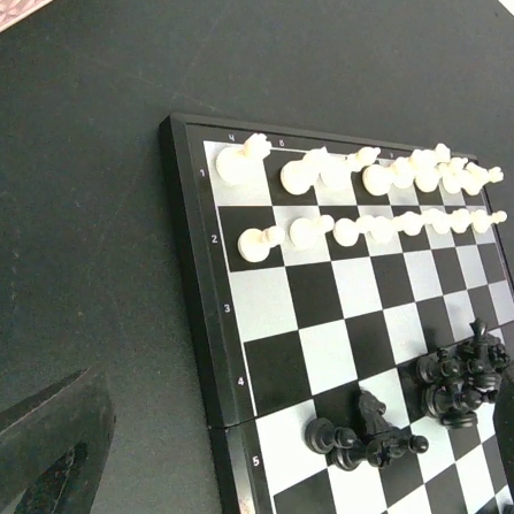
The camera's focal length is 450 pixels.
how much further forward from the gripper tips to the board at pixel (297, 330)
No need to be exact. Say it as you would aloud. Eleven centimetres.
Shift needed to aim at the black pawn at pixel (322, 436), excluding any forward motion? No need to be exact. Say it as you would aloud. Right: one centimetre and down: nine centimetres.
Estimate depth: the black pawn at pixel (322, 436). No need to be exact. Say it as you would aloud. Twenty centimetres.
